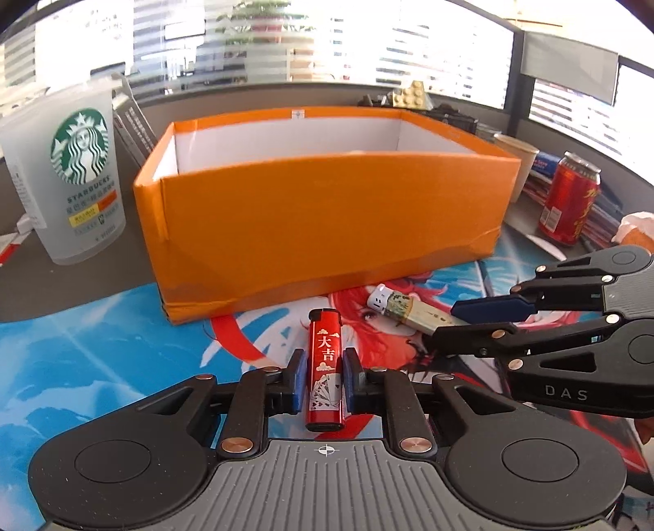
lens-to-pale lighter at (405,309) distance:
198 millimeters
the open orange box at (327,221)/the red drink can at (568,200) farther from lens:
The red drink can
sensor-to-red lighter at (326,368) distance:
142 millimeters
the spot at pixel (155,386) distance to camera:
153 millimeters
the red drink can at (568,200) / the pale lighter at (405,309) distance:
281 millimeters
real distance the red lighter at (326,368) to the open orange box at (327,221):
84 millimeters
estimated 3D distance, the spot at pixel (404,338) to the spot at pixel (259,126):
263 millimeters
